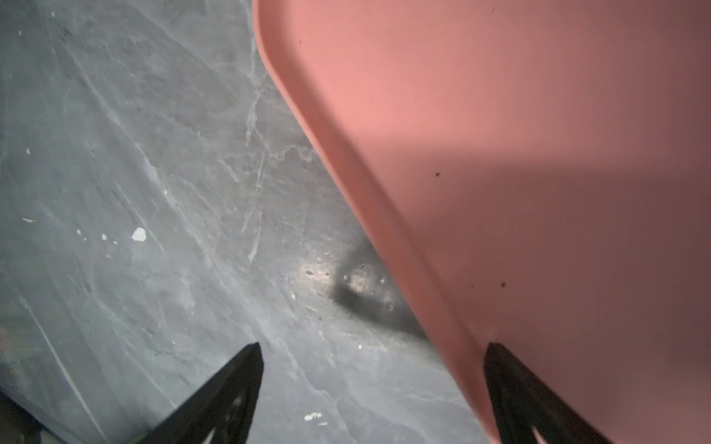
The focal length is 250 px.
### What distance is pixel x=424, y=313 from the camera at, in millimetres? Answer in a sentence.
In camera coordinates, pixel x=424, y=313 has a depth of 102 millimetres.

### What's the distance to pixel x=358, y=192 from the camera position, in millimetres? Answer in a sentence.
Pixel x=358, y=192 has a depth from the camera of 106 millimetres.

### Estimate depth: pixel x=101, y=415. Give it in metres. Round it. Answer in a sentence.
The camera sees pixel x=101, y=415 at a depth of 0.20 metres.

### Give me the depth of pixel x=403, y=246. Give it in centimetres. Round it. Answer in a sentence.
In this image, the depth of pixel x=403, y=246 is roughly 10 centimetres.

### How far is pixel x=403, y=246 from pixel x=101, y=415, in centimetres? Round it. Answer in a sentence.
From pixel x=403, y=246 to pixel x=101, y=415 it is 28 centimetres.

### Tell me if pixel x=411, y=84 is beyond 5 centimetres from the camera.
yes

